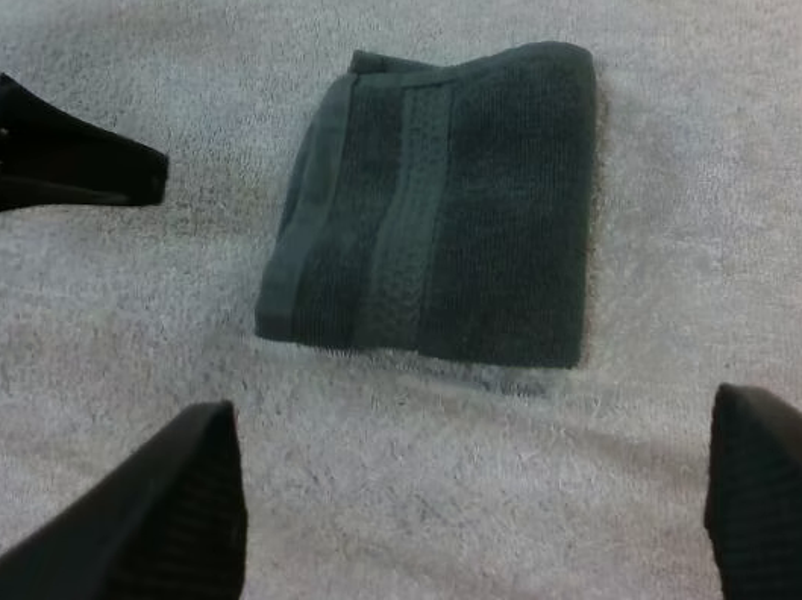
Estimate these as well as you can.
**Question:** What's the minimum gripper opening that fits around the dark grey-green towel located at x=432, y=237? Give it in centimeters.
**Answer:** 14.9 centimeters

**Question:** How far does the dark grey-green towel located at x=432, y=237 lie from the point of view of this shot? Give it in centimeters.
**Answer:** 43.4 centimeters

